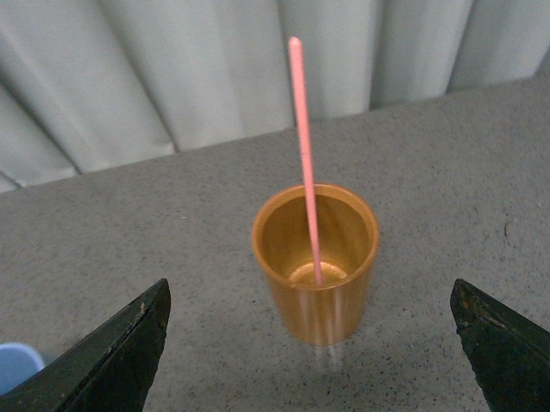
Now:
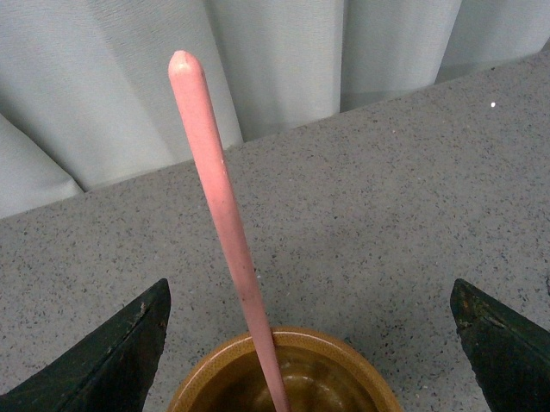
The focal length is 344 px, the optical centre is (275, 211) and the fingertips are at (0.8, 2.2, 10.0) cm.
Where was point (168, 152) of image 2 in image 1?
[241, 128]
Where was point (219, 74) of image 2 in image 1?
[282, 68]
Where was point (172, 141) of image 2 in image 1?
[245, 119]
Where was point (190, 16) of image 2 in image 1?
[269, 18]
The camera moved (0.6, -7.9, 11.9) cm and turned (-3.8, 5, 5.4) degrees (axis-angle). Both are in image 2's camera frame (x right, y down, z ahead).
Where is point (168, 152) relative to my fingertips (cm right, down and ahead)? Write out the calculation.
Match in image 1: (241, 128)
Lens distortion: small
With the camera's turn undone = (241, 128) rotated by (3.8, -5, -5.4) degrees = (200, 107)
Disparity in y = 107 - 152 = -45 px
Pixels from centre = 107 - 211 = -104 px
Depth = (focal length * move down - pixels from centre * move ahead) / disparity = (344 * (-7.9) - (-104) * 11.9) / (-45) = (-2717.6 - (-1237.6)) / (-45) = -1480 / (-45) = 32.9 cm
Right of the camera = (x - centre x) * depth / focal length = (168 - 275) * 32.9 / 344 = -10.2 cm
Down from the camera = (y - centre y) * depth / focal length = (152 - 211) * 32.9 / 344 = -5.6 cm
From the fingertips = (right, down, depth) - fingertips = (-10.2, -5.6, 32.9) - (0.8, 2.2, 10.0) = (-11.0, -7.8, 22.9) cm
Between the fingers? no
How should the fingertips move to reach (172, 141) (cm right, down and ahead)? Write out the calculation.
Match in image 1: (245, 119)
Lens distortion: small
With the camera's turn undone = (245, 119) rotated by (3.8, -5, -5.4) degrees = (204, 98)
Disparity in y = 98 - 141 = -43 px
Pixels from centre = 98 - 211 = -113 px
Depth = (focal length * move down - pixels from centre * move ahead) / disparity = (344 * (-7.9) - (-113) * 11.9) / (-43) = (-2717.6 - (-1344.7)) / (-43) = -1372.9 / (-43) = 31.9 cm
Right of the camera = (x - centre x) * depth / focal length = (172 - 275) * 31.9 / 344 = -9.6 cm
Down from the camera = (y - centre y) * depth / focal length = (141 - 211) * 31.9 / 344 = -6.5 cm
From the fingertips = (right, down, depth) - fingertips = (-9.6, -6.5, 31.9) - (0.8, 2.2, 10.0) = (-10.4, -8.7, 21.9) cm
Between the fingers? no
